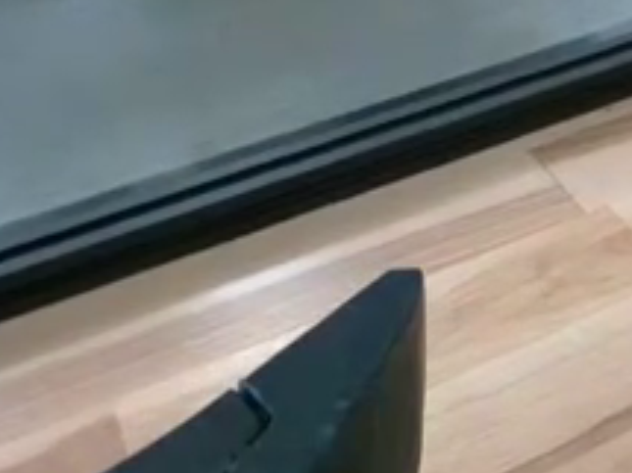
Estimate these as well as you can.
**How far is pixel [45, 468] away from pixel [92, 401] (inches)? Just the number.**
1.0

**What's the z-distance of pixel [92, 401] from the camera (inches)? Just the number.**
12.7

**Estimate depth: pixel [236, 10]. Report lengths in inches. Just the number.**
86.3

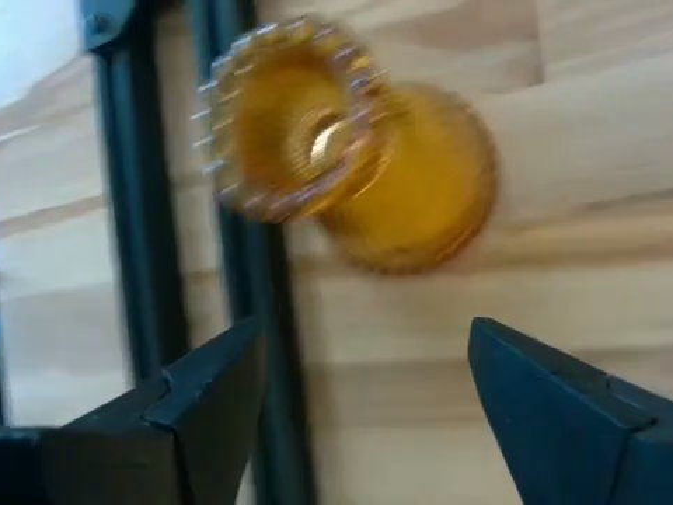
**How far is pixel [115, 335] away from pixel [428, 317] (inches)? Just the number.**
5.8

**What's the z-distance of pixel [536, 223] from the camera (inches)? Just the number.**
6.0

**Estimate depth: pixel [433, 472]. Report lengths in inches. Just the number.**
6.5

